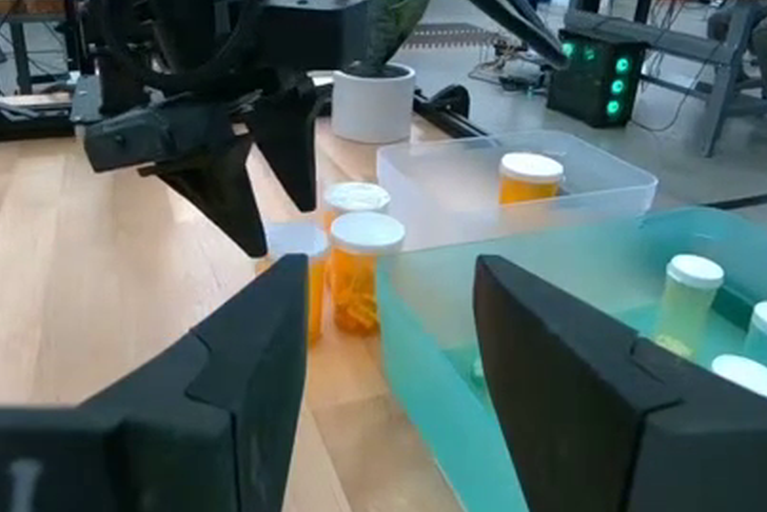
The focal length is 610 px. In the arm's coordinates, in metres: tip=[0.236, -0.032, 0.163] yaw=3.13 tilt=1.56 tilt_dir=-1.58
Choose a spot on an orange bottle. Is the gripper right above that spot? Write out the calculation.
Orange bottle: at (533, 179)
Going straight down, the gripper lands: below the image
Gap right in the image: about 0.144 m
Gap up in the image: about 0.348 m
Image right, in the arm's axes = (cos(yaw), sin(yaw)) = (cos(3.13), sin(3.13)) = (-1.000, 0.012)
Image up, in the arm's axes = (-sin(yaw), cos(yaw)) = (-0.012, -1.000)
Move = gap right * image right + gap up * image up = 0.144 * (-1.000, 0.012) + 0.348 * (-0.012, -1.000) = (-0.148, -0.346) m
New position = tip + move = (0.236, -0.032) + (-0.148, -0.346) = (0.088, -0.378) m
Distance to move = sqrt((-0.148)^2 + (-0.346)^2) = 0.376 m
Lined up (within 0.02 m)? 0.376 >= 0.02, so no
